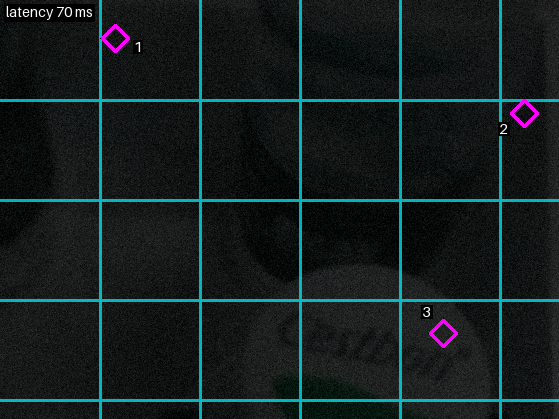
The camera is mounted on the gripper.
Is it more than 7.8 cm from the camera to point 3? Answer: yes
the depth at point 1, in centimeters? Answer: 33.1 cm
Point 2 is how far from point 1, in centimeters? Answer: 11.1 cm
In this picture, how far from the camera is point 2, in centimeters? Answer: 32.1 cm
